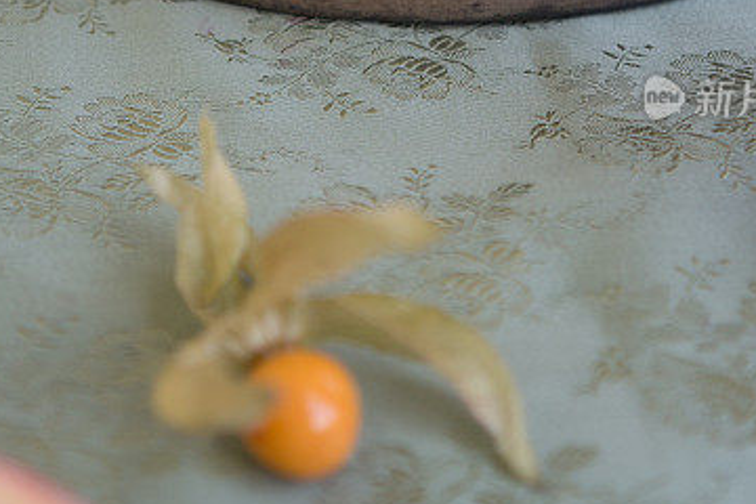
What's the real length of the papery husk leaf at (435, 353), longest dimension, in inches?
Answer: 1.8in.
What does the blurred foreground fruit at (305, 414) measure across, in inches?
Answer: 0.7in.
Say the depth of the papery husk leaf at (435, 353). [inches]
Answer: 16.7in.
Range to the blurred foreground fruit at (305, 414), in inches?
Answer: 16.4in.
The blurred foreground fruit at (305, 414) from the papery husk leaf at (435, 353), distance, in inches?
Answer: 1.0in.
